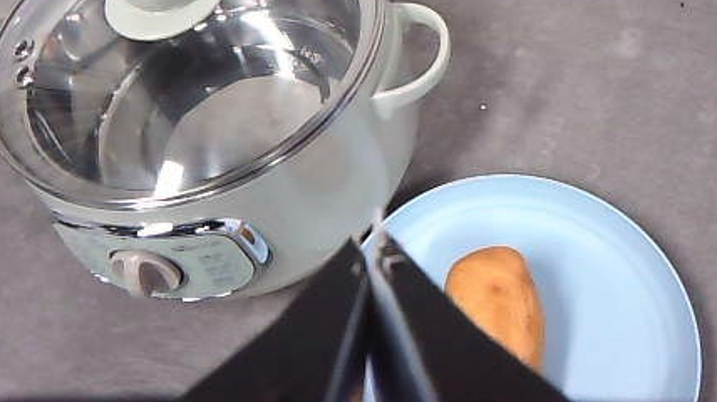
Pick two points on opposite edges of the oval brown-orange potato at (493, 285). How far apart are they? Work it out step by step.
Actual size: about 5.8 cm
Edge pixels: (464, 256), (543, 335)
Size in pixels = sqrt((543 - 464)^2 + (335 - 256)^2) = 112 px
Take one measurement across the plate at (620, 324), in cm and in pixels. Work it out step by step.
Actual size: about 17.4 cm
Edge pixels: (454, 182), (697, 393)
Size in pixels = sqrt((697 - 454)^2 + (393 - 182)^2) = 322 px
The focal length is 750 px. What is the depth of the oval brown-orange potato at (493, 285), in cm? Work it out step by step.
Distance from the camera = focal length * actual size / size in pixels = 750 * 5.8 / 112 = 38.8 cm
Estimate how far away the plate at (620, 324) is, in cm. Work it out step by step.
Distance from the camera = focal length * actual size / size in pixels = 750 * 17.4 / 322 = 40.5 cm
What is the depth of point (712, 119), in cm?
49.6
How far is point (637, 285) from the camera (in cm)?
43.2
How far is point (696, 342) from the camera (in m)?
0.400
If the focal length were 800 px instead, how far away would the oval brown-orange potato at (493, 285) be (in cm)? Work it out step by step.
Distance from the camera = focal length * actual size / size in pixels = 800 * 5.8 / 112 = 41.4 cm
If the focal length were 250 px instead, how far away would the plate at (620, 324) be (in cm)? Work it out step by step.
Distance from the camera = focal length * actual size / size in pixels = 250 * 17.4 / 322 = 13.5 cm
